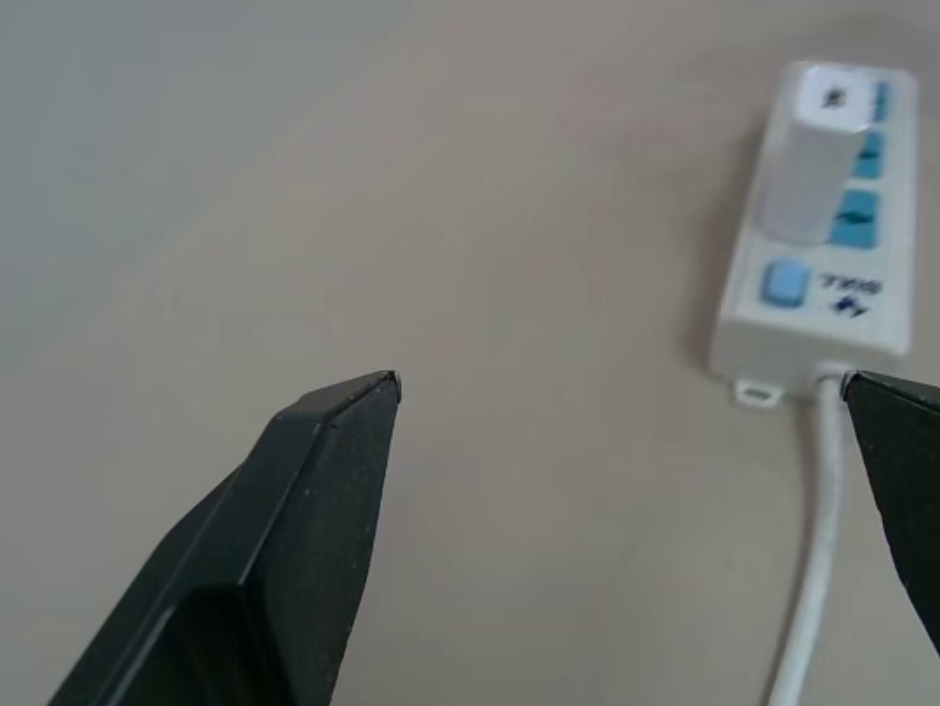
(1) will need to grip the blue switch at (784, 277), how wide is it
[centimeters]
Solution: 1.3
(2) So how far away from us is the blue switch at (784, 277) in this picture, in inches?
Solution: 8.6
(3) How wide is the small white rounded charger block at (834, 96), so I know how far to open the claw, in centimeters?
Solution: 2.2
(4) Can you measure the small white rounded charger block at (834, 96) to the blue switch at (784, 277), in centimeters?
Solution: 5.7
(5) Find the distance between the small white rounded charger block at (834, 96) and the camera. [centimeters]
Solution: 20.7
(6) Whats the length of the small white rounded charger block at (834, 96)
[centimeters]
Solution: 5.7
